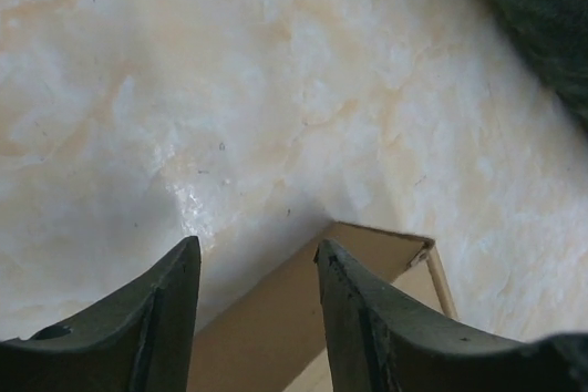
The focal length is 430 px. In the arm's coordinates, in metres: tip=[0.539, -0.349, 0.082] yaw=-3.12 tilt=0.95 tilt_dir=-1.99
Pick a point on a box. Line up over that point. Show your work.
Box: pixel (259, 387)
Going straight down, the gripper lands at: (203, 232)
Error right in the picture ≈ 0.001 m
Error up in the picture ≈ -0.051 m
Picture right, in the arm's axes = (cos(yaw), sin(yaw)) = (cos(-3.12), sin(-3.12)) = (-1.000, -0.022)
Picture up, in the arm's axes = (-sin(yaw), cos(yaw)) = (0.022, -1.000)
Move = error right * picture right + error up * picture up = 0.001 * (-1.000, -0.022) + (-0.051) * (0.022, -1.000) = (-0.002, 0.051) m
Target = tip + move = (0.539, -0.349) + (-0.002, 0.051) = (0.537, -0.298) m
Length of the move = sqrt((-0.002)^2 + 0.051^2) = 0.051 m
Lined up before moving (within 0.02 m)? 0.051 >= 0.02, so no
